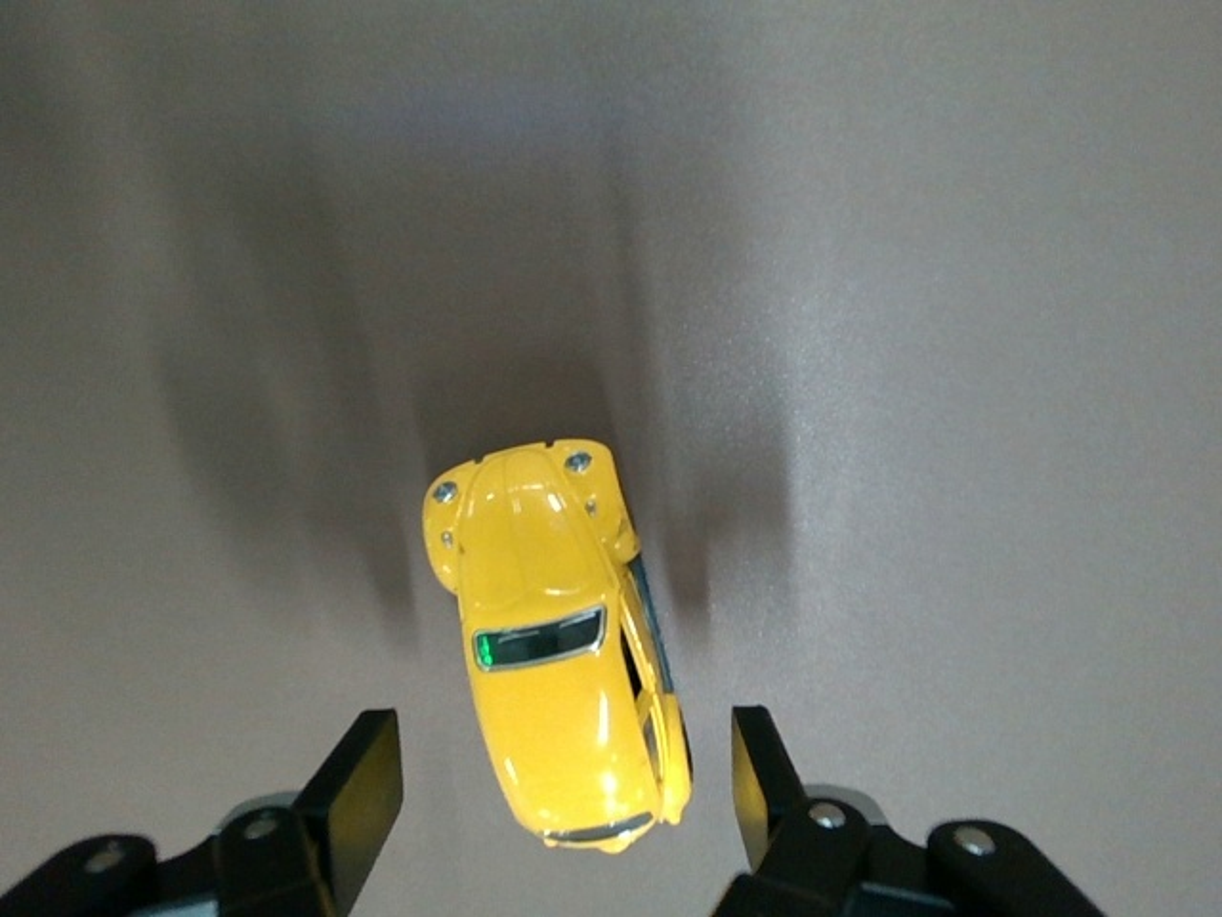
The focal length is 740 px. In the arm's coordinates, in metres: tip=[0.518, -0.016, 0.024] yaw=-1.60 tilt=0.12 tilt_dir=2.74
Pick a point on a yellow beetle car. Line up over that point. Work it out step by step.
Yellow beetle car: pixel (560, 640)
Going straight down, the gripper lands at: (567, 730)
Error right in the picture ≈ 0.000 m
Error up in the picture ≈ 0.028 m
Picture right, in the arm's axes = (cos(yaw), sin(yaw)) = (cos(-1.60), sin(-1.60)) = (-0.029, -1.000)
Picture up, in the arm's axes = (-sin(yaw), cos(yaw)) = (1.000, -0.029)
Move = error right * picture right + error up * picture up = 0.000 * (-0.029, -1.000) + 0.028 * (1.000, -0.029) = (0.028, -0.001) m
Goal = tip + move = (0.518, -0.016) + (0.028, -0.001) = (0.546, -0.017) m
Distance to move = sqrt(0.028^2 + (-0.001)^2) = 0.028 m
Lined up before moving (within 0.02 m)? 0.028 >= 0.02, so no
